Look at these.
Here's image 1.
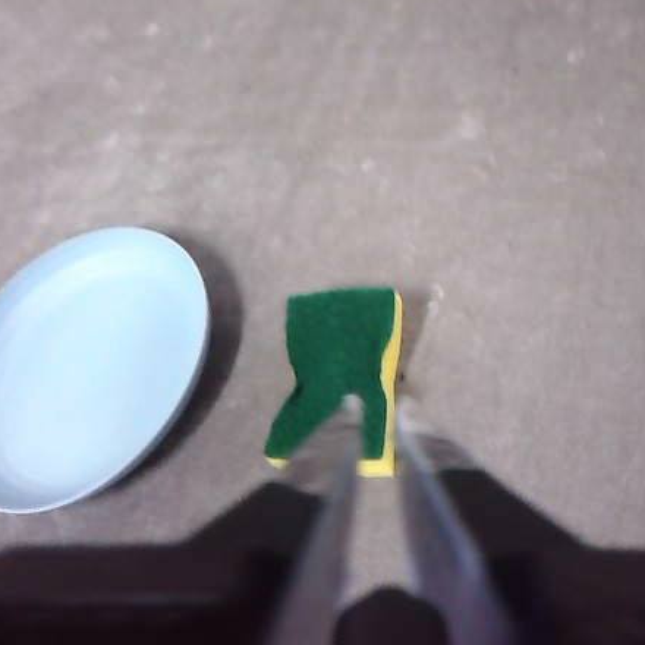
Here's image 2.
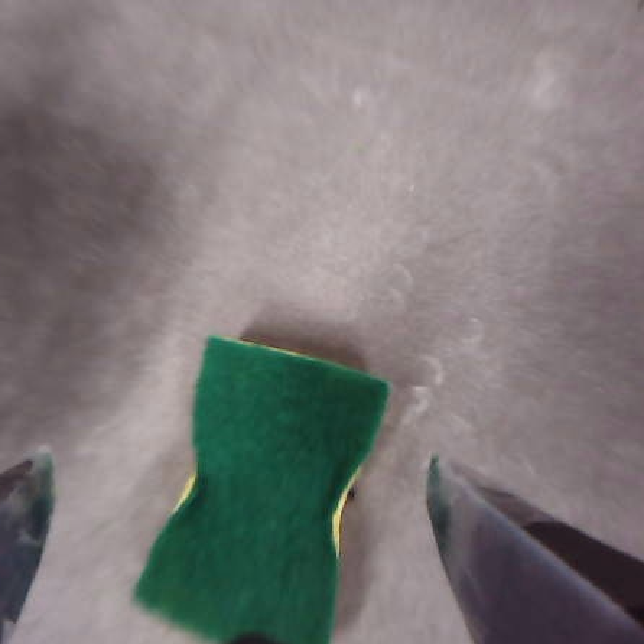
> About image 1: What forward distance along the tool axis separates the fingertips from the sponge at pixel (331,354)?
8.4 in.
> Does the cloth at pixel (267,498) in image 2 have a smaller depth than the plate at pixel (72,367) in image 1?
Yes.
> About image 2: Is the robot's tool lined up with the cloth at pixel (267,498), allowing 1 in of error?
No.
